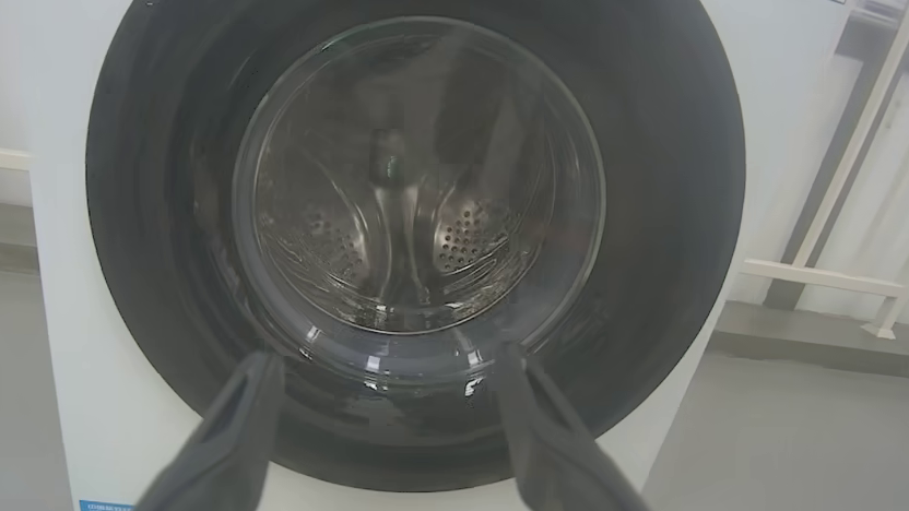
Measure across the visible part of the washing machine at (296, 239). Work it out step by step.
Real size ≈ 52.9 cm
Edges: (38, 239), (740, 239)
Size in pixels = 740 − 38 = 702 px
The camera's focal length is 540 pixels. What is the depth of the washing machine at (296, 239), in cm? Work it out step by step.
Depth = focal length × real size / size in pixels = 540 × 52.9 / 702 = 40.7 cm
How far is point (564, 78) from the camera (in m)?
0.372
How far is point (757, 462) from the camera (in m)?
0.966
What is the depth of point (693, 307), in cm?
41.8
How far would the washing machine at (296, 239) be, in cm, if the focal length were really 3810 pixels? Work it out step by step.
Depth = focal length × real size / size in pixels = 3810 × 52.9 / 702 = 287.1 cm
